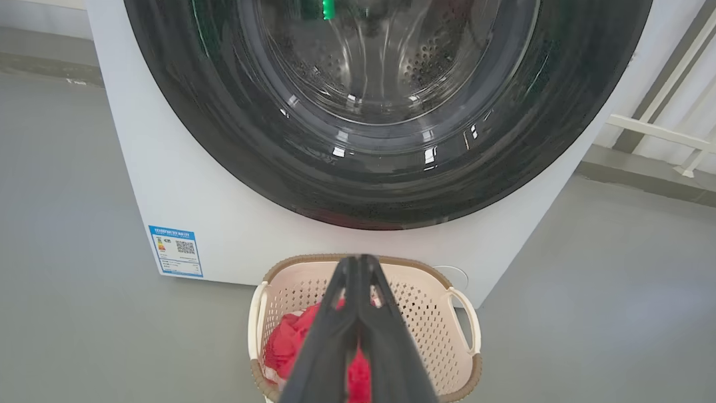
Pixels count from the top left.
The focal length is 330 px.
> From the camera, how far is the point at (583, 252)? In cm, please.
about 84.5 cm
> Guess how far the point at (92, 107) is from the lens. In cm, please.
about 82.6 cm
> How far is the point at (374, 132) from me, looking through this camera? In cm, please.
about 40.1 cm
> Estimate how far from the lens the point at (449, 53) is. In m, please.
about 0.351 m
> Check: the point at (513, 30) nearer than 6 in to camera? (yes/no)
no
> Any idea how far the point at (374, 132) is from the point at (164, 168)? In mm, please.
about 265 mm
